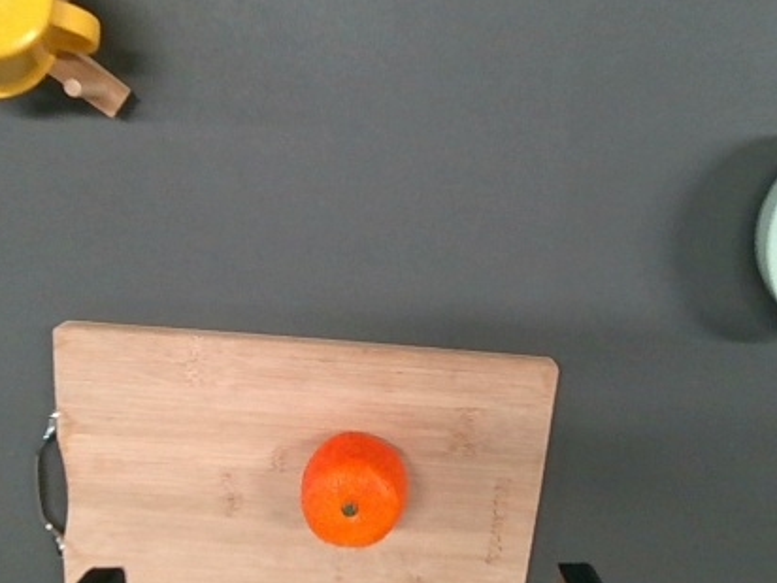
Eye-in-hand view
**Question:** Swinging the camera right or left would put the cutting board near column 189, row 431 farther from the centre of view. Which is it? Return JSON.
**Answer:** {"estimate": "right"}

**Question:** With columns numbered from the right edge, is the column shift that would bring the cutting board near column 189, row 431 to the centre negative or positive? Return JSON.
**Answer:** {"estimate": "negative"}

